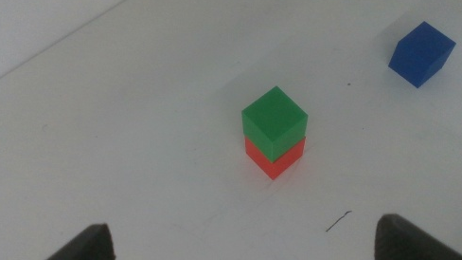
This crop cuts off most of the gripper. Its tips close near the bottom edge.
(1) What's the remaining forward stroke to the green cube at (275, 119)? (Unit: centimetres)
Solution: Approximately 30.5 cm.
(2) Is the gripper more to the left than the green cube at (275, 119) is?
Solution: Yes.
